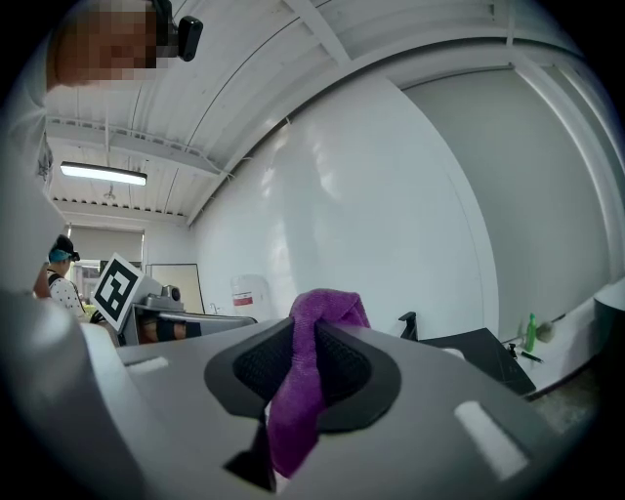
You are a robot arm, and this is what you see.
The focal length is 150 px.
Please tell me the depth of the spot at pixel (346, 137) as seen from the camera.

36.2 inches

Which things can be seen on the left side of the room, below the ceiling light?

A person and a black-and-white square marker

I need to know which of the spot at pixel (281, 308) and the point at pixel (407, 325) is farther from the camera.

the spot at pixel (281, 308)

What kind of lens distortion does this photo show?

Fisheye, with curved lines and dark corners

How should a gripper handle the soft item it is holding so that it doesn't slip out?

Keep the jaws firmly closed on it

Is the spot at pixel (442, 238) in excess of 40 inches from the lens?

no

